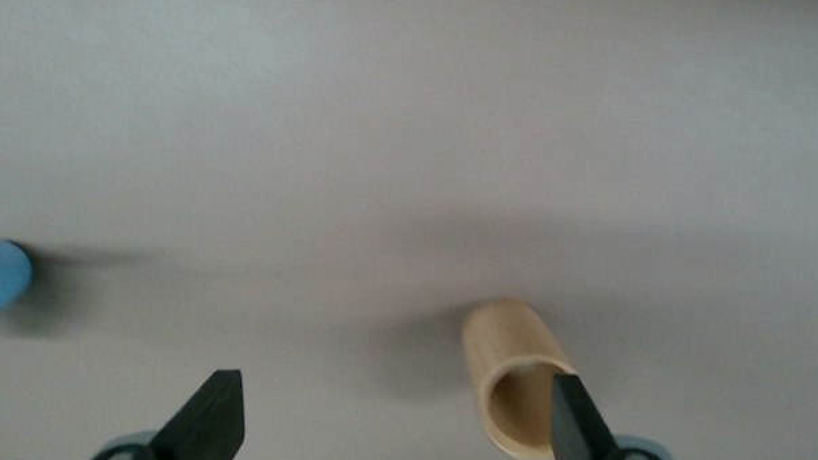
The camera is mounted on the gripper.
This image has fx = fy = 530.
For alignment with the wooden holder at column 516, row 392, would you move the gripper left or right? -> right
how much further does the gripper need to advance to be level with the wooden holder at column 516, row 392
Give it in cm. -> approx. 28.2 cm
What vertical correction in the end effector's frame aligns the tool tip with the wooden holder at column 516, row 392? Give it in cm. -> 14.9 cm down
